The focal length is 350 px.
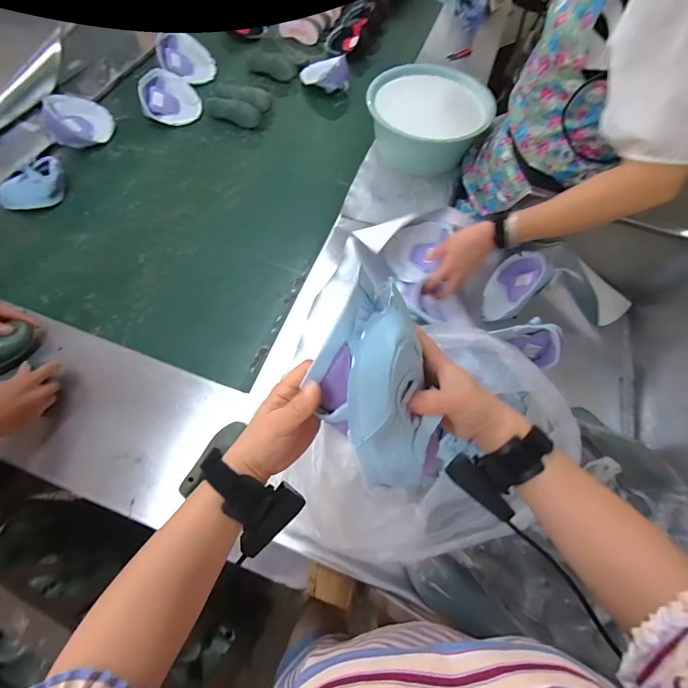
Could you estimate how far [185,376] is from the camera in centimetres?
66.5

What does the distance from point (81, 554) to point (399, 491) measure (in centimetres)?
61.0

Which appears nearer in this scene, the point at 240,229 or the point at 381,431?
the point at 381,431

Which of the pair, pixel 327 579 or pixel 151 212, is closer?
pixel 327 579

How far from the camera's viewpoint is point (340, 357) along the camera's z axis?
295mm

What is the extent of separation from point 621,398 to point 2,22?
1763 mm

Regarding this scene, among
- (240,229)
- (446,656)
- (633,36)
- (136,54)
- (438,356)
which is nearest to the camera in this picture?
(446,656)

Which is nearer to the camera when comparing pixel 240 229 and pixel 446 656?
pixel 446 656

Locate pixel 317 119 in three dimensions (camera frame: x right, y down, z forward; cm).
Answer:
(-7.7, -66.4, 104.6)

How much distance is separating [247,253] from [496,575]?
761 mm

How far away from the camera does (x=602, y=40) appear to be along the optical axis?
1.650 feet

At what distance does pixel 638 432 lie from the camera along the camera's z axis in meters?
0.638

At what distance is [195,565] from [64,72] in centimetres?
125.8

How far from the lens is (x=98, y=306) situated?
73.7cm

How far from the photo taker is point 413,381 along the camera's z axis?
0.321m

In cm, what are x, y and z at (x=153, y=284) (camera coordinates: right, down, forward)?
(-41.8, -12.9, 77.5)

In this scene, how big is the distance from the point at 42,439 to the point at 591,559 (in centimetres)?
78.3

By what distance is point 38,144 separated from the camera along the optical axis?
88.9cm

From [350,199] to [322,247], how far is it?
15.3cm

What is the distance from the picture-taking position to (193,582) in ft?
0.934

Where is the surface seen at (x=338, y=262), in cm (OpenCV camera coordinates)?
(-1.3, -18.4, 79.9)

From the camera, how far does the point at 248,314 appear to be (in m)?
0.782

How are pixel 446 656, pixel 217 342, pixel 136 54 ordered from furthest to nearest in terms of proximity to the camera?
pixel 136 54 → pixel 217 342 → pixel 446 656
